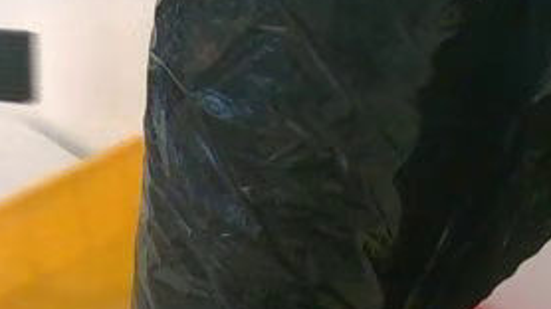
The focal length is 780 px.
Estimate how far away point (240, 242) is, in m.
0.088
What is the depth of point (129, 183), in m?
0.572
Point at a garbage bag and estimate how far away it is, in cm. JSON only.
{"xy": [387, 103], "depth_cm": 7.6}
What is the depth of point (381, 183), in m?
0.081
